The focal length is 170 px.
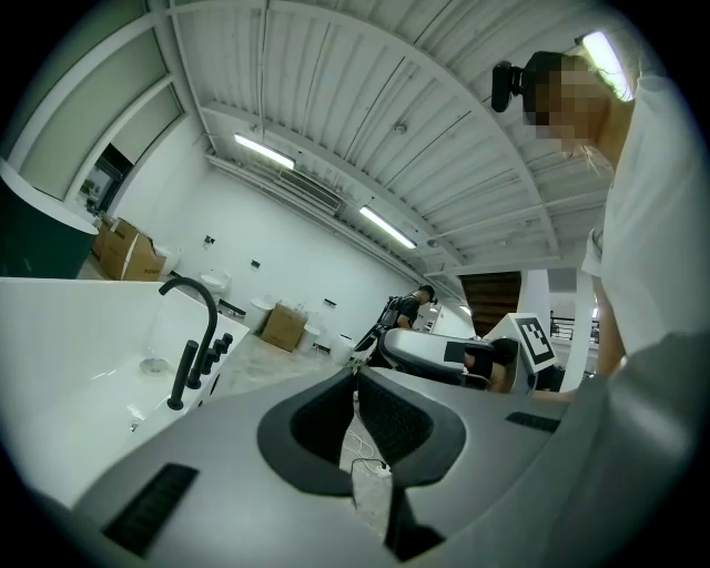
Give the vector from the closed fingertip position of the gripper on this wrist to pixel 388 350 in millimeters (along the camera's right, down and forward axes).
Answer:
(26, 11, 45)

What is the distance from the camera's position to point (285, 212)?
134.12 inches

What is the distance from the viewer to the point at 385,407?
8.2 cm

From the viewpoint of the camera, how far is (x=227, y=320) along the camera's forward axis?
101.0 centimetres

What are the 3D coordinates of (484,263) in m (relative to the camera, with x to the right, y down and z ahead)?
(2.365, -0.365, 2.575)

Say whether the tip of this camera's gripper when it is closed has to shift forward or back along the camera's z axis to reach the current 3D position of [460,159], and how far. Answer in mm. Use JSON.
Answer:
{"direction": "forward", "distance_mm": 1297}

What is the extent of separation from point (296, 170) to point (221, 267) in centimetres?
244.0

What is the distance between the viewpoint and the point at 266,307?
2.655 meters

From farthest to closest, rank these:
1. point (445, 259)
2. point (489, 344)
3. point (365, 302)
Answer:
point (365, 302), point (445, 259), point (489, 344)

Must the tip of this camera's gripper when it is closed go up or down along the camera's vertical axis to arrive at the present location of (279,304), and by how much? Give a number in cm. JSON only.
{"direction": "down", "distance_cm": 28.8}

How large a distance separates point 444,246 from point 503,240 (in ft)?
3.288

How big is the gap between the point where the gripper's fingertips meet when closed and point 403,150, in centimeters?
234.6

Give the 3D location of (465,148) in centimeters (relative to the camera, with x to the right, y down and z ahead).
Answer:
(116.2, -141.3, 126.1)

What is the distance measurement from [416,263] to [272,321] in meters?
3.624

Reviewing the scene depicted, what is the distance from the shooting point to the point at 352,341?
3685 millimetres

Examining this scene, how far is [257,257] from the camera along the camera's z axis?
3211 millimetres

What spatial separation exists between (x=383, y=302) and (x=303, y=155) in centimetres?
361.4

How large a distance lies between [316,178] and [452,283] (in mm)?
3971

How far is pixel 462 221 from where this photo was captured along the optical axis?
2.246m

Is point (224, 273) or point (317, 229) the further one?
point (317, 229)

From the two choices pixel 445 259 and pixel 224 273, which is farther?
pixel 445 259

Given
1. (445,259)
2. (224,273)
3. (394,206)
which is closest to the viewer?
(394,206)

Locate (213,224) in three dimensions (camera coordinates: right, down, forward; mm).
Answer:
(-2974, -1255, 2837)

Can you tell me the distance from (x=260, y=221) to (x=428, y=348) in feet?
13.010

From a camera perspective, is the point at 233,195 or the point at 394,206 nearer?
the point at 394,206

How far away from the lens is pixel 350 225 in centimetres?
406.8

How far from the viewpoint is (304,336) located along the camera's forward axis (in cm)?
289.0
